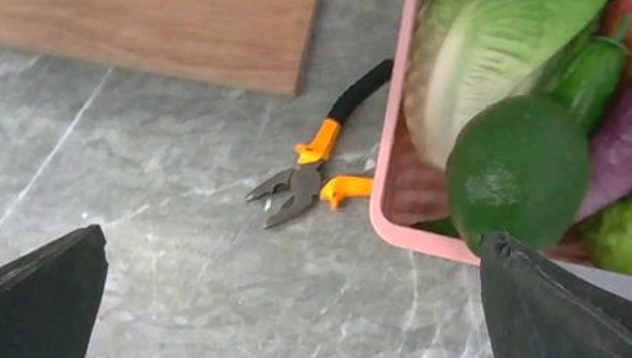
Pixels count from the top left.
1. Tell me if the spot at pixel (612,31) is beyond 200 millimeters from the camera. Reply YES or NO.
YES
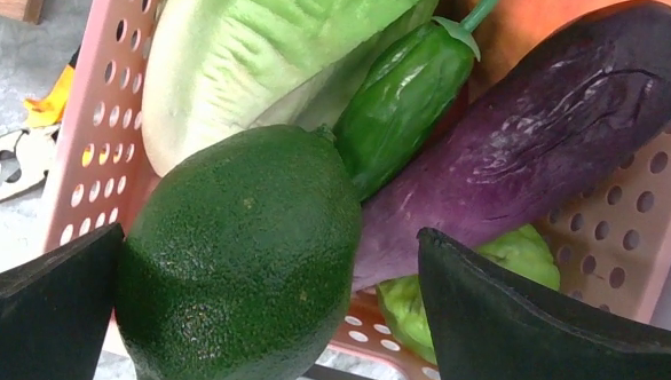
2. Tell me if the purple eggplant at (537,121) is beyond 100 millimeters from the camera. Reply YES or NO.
YES
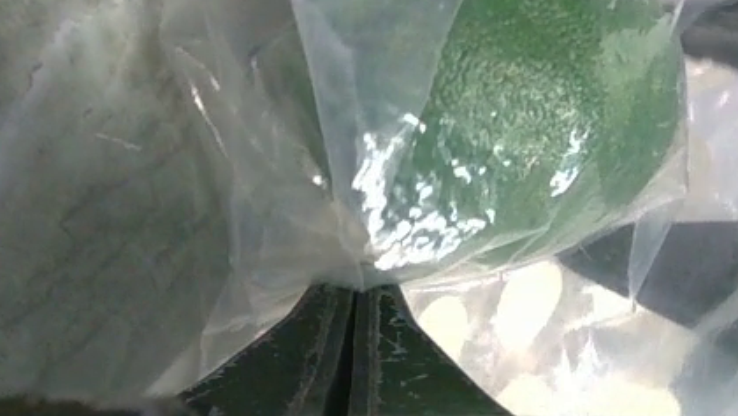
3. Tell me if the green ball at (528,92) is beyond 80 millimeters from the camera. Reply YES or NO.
YES
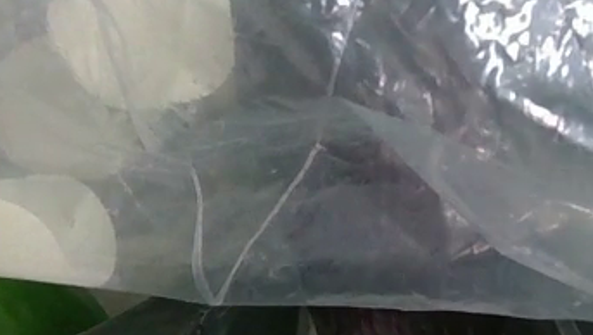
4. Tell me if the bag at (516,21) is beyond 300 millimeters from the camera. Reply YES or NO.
NO
